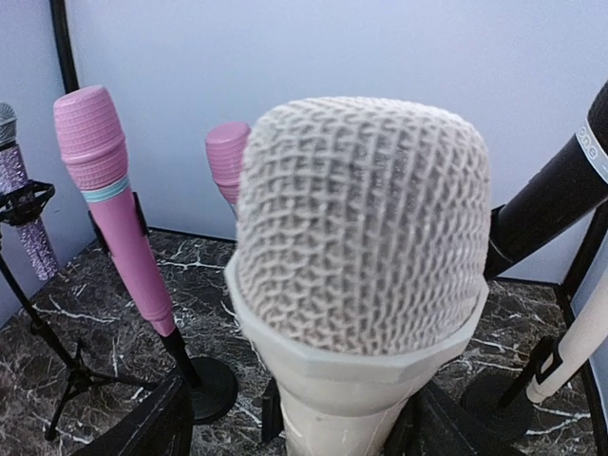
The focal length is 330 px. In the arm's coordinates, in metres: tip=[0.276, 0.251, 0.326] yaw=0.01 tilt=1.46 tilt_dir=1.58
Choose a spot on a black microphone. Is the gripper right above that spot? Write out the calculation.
Black microphone: at (568, 187)
Going straight down, the gripper lands at: (296, 394)
Offset right in the image ≈ 0.128 m
Offset up in the image ≈ 0.054 m
Image right, in the arm's axes = (cos(yaw), sin(yaw)) = (cos(0.01), sin(0.01)) = (1.000, 0.010)
Image up, in the arm's axes = (-sin(yaw), cos(yaw)) = (-0.010, 1.000)
Move = offset right · image right + offset up · image up = 0.128 · (1.000, 0.010) + 0.054 · (-0.010, 1.000) = (0.127, 0.055) m
Target = tip + move = (0.276, 0.251) + (0.127, 0.055) = (0.403, 0.306) m
Distance to move = √(0.127² + 0.055²) = 0.138 m
Lined up (within 0.02 m)? 0.138 ≥ 0.02, so no
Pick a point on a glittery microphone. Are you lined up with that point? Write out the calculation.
Glittery microphone: at (13, 175)
Going straight down, the gripper lands at: (296, 394)
Offset right in the image ≈ -0.337 m
Offset up in the image ≈ 0.221 m
Image right, in the arm's axes = (cos(yaw), sin(yaw)) = (cos(0.01), sin(0.01)) = (1.000, 0.010)
Image up, in the arm's axes = (-sin(yaw), cos(yaw)) = (-0.010, 1.000)
Move = offset right · image right + offset up · image up = -0.337 · (1.000, 0.010) + 0.221 · (-0.010, 1.000) = (-0.339, 0.218) m
Target = tip + move = (0.276, 0.251) + (-0.339, 0.218) = (-0.063, 0.469) m
Distance to move = √((-0.339)² + 0.218²) = 0.403 m
Lined up (within 0.02 m)? 0.403 ≥ 0.02, so no
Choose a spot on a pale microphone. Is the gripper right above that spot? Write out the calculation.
Pale microphone: at (357, 287)
Going straight down, the gripper lands at: (296, 394)
Offset right in the image ≈ 0.012 m
Offset up in the image ≈ -0.016 m (measured parallel to the ground, though from here the point appears above the landing spot)
Image right, in the arm's axes = (cos(yaw), sin(yaw)) = (cos(0.01), sin(0.01)) = (1.000, 0.010)
Image up, in the arm's axes = (-sin(yaw), cos(yaw)) = (-0.010, 1.000)
Move = offset right · image right + offset up · image up = 0.012 · (1.000, 0.010) + (-0.016) · (-0.010, 1.000) = (0.012, -0.016) m
Target = tip + move = (0.276, 0.251) + (0.012, -0.016) = (0.288, 0.235) m
Distance to move = √(0.012² + (-0.016)²) = 0.02000 m
Lined up (within 0.02 m)? 0.02000 ≥ 0.02, so no
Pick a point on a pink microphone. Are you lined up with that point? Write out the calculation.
Pink microphone: at (87, 123)
Going straight down, the gripper lands at: (296, 394)
Offset right in the image ≈ -0.118 m
Offset up in the image ≈ 0.111 m
Image right, in the arm's axes = (cos(yaw), sin(yaw)) = (cos(0.01), sin(0.01)) = (1.000, 0.010)
Image up, in the arm's axes = (-sin(yaw), cos(yaw)) = (-0.010, 1.000)
Move = offset right · image right + offset up · image up = -0.118 · (1.000, 0.010) + 0.111 · (-0.010, 1.000) = (-0.119, 0.110) m
Target = tip + move = (0.276, 0.251) + (-0.119, 0.110) = (0.157, 0.361) m
Distance to move = √((-0.119)² + 0.110²) = 0.162 m
Lined up (within 0.02 m)? 0.162 ≥ 0.02, so no
